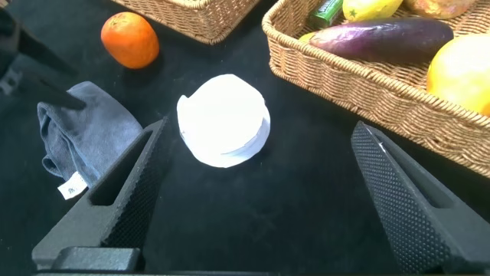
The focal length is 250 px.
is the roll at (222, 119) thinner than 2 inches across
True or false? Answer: false
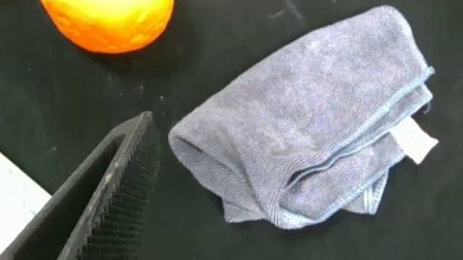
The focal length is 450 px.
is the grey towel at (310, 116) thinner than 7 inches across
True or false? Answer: true
